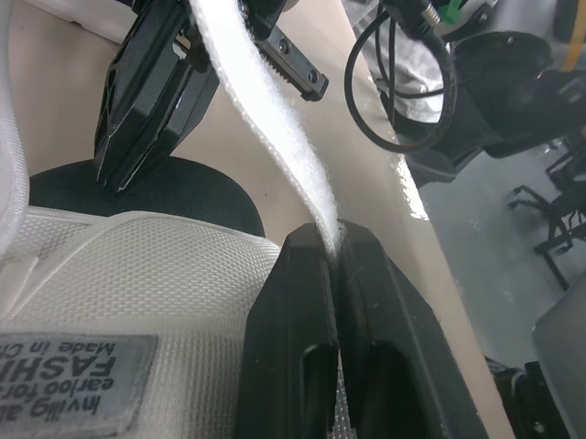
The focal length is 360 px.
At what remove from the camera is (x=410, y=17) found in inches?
4.97

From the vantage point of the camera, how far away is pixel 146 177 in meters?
0.147

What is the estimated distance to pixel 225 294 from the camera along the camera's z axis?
0.308 ft

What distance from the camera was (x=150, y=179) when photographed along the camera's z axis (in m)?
0.148

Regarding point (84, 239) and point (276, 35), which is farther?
point (276, 35)

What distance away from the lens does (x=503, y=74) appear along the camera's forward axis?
0.253 m

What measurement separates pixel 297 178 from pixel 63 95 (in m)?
0.153

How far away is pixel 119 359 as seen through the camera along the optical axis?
0.065m

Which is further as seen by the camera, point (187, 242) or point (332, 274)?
point (187, 242)

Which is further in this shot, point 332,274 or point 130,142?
point 130,142

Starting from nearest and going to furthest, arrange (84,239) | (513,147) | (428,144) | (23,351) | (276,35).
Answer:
(23,351) < (84,239) < (276,35) < (428,144) < (513,147)

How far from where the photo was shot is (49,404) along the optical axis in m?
0.056

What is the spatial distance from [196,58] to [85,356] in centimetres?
10.3

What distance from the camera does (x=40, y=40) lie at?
0.175m

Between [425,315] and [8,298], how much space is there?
0.082m

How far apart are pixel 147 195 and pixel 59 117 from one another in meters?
0.060

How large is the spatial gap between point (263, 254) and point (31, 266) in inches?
2.46

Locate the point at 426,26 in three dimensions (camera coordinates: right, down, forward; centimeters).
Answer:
(4.7, -6.9, 12.8)

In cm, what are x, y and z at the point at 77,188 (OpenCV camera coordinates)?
(-7.6, -1.0, 12.3)

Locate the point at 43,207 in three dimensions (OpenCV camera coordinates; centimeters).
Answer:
(-7.9, -0.3, 11.0)

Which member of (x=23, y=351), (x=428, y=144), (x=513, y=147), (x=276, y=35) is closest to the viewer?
(x=23, y=351)

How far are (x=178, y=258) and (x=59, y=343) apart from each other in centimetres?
3.5

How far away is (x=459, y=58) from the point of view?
0.259 m
